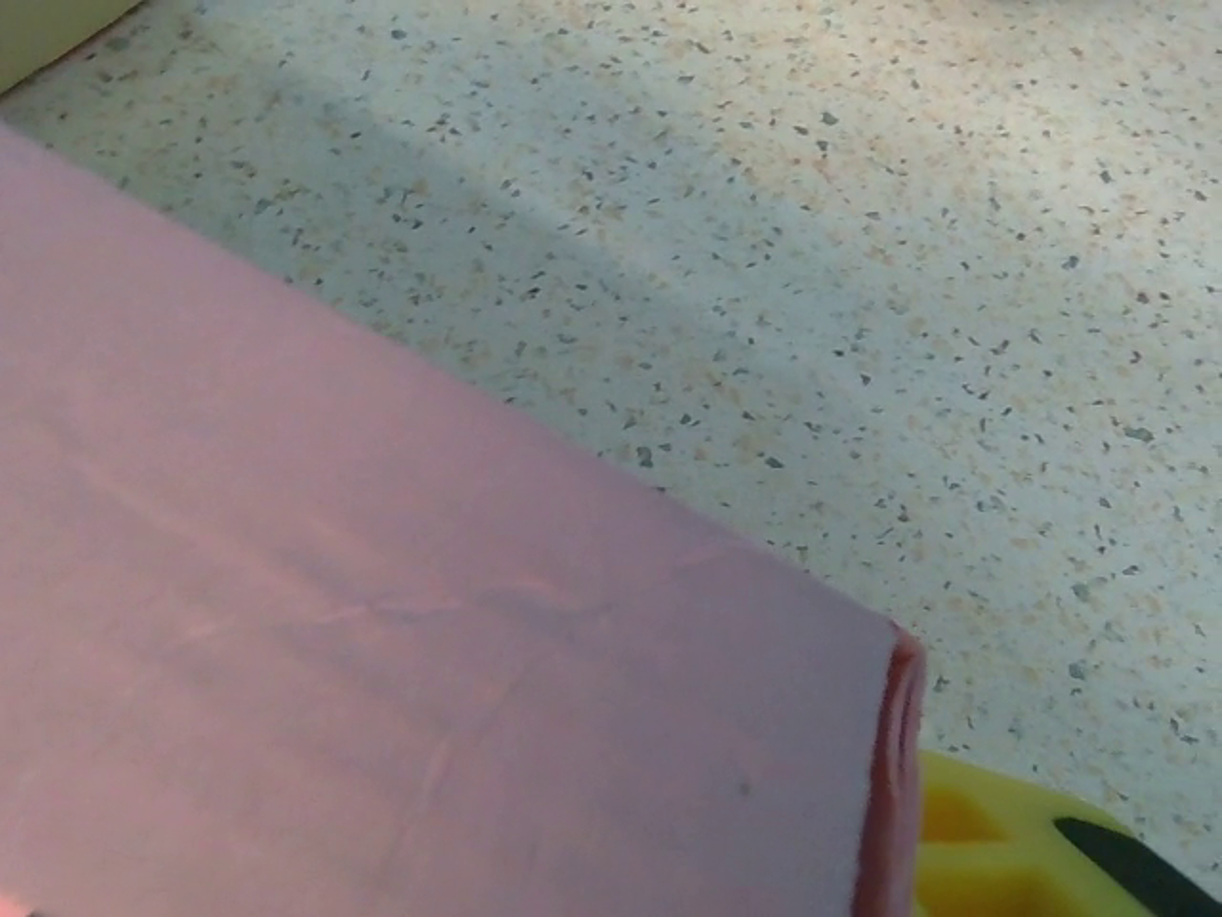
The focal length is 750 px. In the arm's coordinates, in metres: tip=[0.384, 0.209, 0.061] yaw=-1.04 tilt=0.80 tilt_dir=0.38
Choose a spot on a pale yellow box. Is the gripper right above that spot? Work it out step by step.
Pale yellow box: at (41, 29)
Going straight down, the gripper lands at: (582, 736)
Gap right in the picture ≈ -0.118 m
Gap up in the picture ≈ 0.142 m
Picture right, in the arm's axes = (cos(yaw), sin(yaw)) = (cos(-1.04), sin(-1.04)) = (0.506, -0.862)
Picture up, in the arm's axes = (-sin(yaw), cos(yaw)) = (0.862, 0.506)
Move = gap right · picture right + gap up · picture up = -0.118 · (0.506, -0.862) + 0.142 · (0.862, 0.506) = (0.063, 0.174) m
New position = tip + move = (0.384, 0.209) + (0.063, 0.174) = (0.447, 0.383) m
Distance to move = √(0.063² + 0.174²) = 0.185 m
Lined up (within 0.02 m)? 0.185 ≥ 0.02, so no
